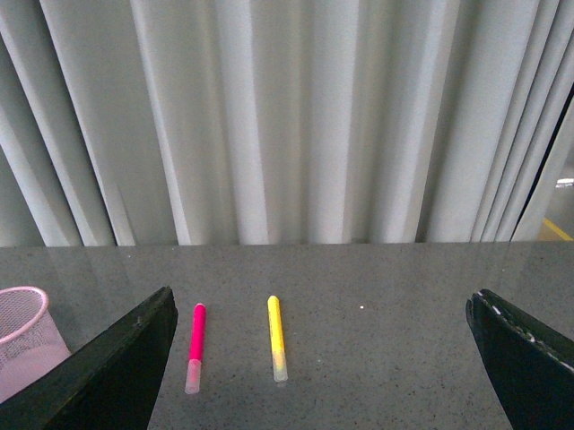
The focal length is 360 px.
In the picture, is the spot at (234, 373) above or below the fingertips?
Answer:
In the picture, the spot at (234, 373) is below the fingertips.
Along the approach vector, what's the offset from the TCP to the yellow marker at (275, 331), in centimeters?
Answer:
25.0 cm from the fingertips.
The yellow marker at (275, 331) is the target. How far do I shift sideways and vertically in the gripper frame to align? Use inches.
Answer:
It's 0.9 in left and 11.2 in down.
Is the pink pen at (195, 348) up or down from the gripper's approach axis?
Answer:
Go down.
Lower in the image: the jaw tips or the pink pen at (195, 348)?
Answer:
The pink pen at (195, 348) is lower in the image.
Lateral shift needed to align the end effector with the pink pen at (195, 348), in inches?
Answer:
4.8 in left, more or less.
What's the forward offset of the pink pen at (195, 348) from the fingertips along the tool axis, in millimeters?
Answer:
221 mm in the pointing direction.
